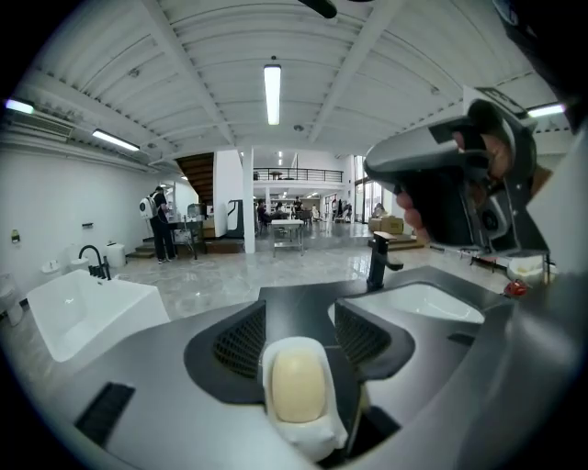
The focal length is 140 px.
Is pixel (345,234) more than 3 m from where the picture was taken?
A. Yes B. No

A

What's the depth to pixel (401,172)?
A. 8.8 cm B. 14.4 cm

A

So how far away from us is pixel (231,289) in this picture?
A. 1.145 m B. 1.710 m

B

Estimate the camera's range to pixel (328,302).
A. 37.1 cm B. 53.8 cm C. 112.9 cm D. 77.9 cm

A

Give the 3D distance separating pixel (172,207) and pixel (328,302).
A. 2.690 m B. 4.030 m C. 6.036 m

C

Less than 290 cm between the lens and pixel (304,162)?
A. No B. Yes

A

